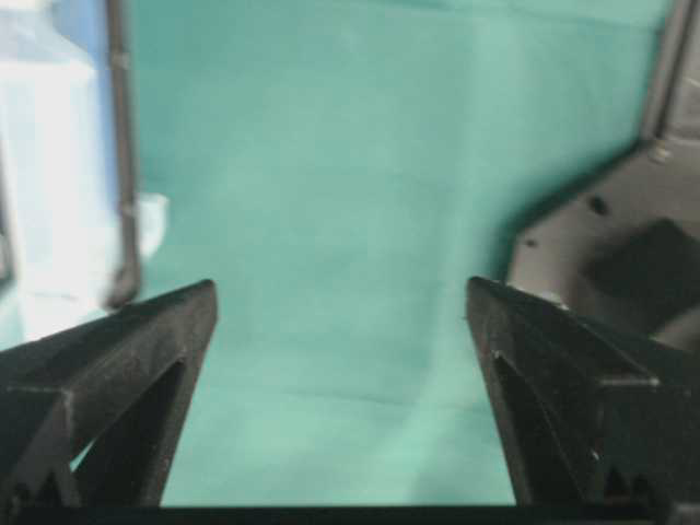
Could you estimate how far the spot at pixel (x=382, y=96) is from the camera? Around 37.0 cm.
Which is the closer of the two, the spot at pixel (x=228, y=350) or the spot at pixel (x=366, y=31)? The spot at pixel (x=366, y=31).
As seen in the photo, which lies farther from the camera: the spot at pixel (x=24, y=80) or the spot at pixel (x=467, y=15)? The spot at pixel (x=467, y=15).
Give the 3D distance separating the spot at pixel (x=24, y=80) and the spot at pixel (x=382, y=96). Around 19.9 cm.
